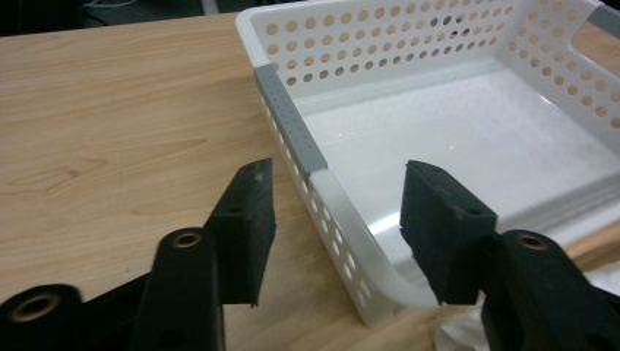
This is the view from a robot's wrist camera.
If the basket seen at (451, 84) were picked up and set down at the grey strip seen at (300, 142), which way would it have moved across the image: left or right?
left
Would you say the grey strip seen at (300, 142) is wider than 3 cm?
nope
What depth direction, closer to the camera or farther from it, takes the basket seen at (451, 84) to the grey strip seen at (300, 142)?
closer
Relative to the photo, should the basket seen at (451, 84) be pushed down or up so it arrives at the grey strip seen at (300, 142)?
down
